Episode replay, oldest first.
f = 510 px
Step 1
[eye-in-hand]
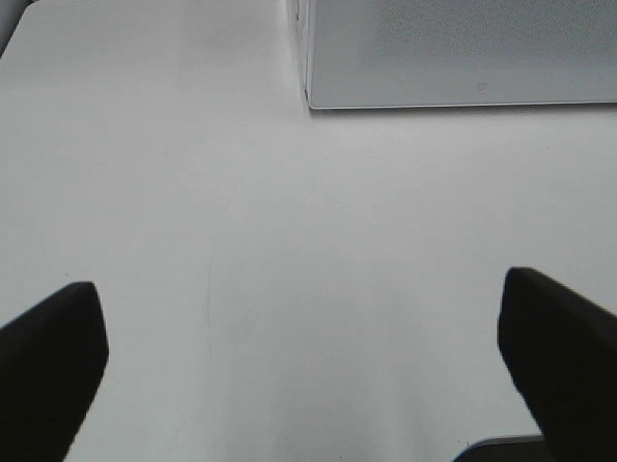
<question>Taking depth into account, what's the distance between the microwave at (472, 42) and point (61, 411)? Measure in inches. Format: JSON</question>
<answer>{"answer_in": 18.6}</answer>
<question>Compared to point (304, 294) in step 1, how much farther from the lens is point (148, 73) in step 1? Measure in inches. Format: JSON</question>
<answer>{"answer_in": 6.4}</answer>
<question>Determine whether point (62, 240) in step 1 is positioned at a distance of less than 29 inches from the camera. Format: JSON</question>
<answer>{"answer": true}</answer>
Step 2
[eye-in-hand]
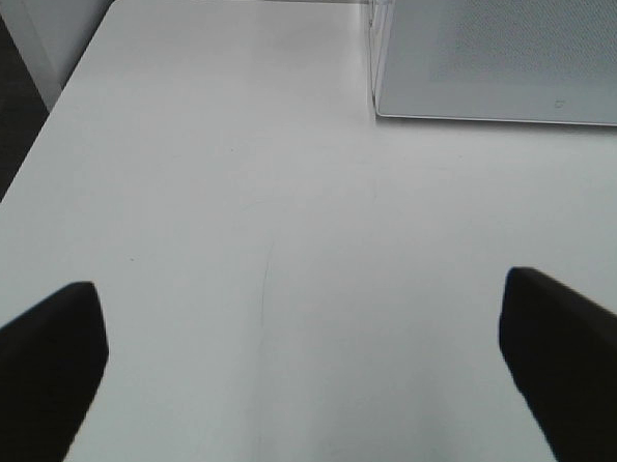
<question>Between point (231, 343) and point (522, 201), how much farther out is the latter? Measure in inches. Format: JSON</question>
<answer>{"answer_in": 3.6}</answer>
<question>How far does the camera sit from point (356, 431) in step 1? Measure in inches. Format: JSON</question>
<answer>{"answer_in": 13.7}</answer>
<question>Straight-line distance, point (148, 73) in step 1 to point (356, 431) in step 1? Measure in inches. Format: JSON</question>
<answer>{"answer_in": 17.2}</answer>
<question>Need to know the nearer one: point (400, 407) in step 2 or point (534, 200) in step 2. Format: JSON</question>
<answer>{"answer": "point (400, 407) in step 2"}</answer>
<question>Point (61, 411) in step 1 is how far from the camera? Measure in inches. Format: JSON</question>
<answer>{"answer_in": 4.1}</answer>
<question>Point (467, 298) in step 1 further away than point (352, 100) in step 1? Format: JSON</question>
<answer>{"answer": false}</answer>
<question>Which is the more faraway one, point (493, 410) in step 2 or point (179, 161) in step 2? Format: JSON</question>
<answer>{"answer": "point (179, 161) in step 2"}</answer>
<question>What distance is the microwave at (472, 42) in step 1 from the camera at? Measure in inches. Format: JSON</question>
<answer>{"answer_in": 18.6}</answer>
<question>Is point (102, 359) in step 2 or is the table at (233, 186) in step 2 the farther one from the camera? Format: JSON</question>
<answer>{"answer": "table at (233, 186) in step 2"}</answer>
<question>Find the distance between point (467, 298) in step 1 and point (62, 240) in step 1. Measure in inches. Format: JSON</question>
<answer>{"answer_in": 13.2}</answer>
